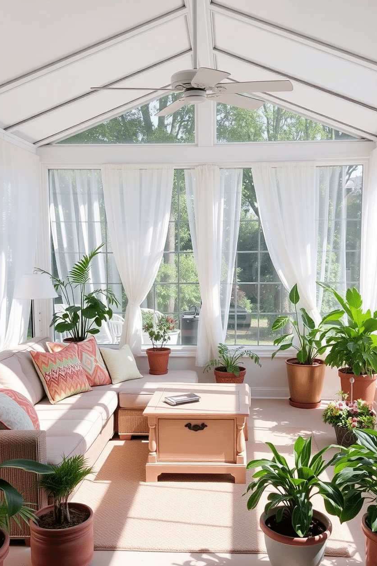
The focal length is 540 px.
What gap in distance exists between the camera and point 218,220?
6024mm

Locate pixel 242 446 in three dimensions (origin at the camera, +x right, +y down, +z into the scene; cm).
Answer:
(40, 120, 395)

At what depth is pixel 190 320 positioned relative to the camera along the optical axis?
6243mm

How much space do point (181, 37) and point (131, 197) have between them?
1.88 metres

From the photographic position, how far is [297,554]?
2573 millimetres

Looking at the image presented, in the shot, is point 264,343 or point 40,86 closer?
point 40,86

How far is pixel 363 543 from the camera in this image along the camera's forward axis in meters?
3.10

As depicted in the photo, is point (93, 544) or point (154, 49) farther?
point (154, 49)

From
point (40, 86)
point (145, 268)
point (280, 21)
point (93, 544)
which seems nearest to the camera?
point (93, 544)

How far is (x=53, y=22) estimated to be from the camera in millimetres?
3650

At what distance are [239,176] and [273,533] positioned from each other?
4.20 m

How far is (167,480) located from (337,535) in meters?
1.31

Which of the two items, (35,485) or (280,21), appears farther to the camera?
(280,21)

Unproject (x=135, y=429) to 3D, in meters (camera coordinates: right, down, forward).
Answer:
(-0.47, 1.32, 4.85)

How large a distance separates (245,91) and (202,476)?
8.91 feet

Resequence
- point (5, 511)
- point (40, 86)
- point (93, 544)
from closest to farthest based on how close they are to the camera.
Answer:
1. point (5, 511)
2. point (93, 544)
3. point (40, 86)

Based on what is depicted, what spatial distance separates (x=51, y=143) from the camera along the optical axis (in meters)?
6.09

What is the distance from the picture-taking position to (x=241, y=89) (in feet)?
9.86

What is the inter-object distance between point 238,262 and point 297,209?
88cm

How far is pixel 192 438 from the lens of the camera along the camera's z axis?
13.0 ft

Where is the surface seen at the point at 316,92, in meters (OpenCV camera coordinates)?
(1.17, -1.74, 5.02)

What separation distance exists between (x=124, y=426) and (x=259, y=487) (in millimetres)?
2357

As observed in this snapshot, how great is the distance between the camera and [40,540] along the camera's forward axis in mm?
2694
